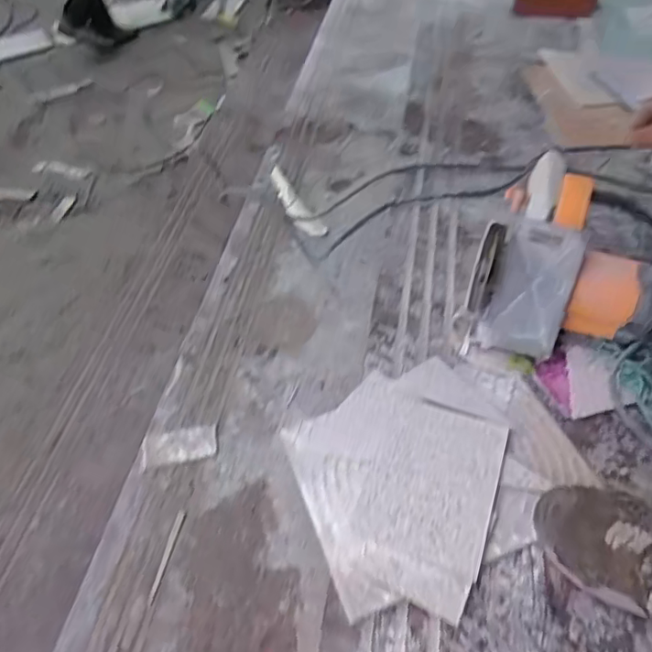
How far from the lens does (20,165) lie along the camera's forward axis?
2070 millimetres

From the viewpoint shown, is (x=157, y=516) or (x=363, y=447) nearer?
(x=363, y=447)

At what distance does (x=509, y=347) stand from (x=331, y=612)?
1.214 ft

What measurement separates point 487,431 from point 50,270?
1.392 meters

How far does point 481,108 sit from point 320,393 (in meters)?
0.635

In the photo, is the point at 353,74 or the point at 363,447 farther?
the point at 353,74

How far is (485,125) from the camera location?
1018 mm

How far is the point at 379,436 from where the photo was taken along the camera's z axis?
2.017ft

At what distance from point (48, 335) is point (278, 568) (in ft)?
3.685

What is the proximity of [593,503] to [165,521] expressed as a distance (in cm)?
57.4

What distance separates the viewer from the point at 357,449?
2.002ft

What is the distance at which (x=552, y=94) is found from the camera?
1.038 meters

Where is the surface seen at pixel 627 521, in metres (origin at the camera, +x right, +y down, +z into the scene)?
(0.285, 0.185, 0.508)

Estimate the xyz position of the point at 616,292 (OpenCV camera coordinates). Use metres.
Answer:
(0.365, -0.042, 0.676)

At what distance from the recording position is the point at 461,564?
51.9cm

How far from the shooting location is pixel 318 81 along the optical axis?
156.3 cm

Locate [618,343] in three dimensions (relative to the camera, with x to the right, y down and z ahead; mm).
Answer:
(365, 22, 671)

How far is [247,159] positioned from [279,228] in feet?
1.722

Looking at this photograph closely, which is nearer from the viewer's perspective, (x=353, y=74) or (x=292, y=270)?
(x=292, y=270)

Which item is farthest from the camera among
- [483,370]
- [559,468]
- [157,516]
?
[157,516]

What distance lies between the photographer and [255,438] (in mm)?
865

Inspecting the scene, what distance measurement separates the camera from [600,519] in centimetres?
51.2

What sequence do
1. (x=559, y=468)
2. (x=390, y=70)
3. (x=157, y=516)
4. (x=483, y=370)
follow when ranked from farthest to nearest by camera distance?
(x=390, y=70) → (x=157, y=516) → (x=483, y=370) → (x=559, y=468)
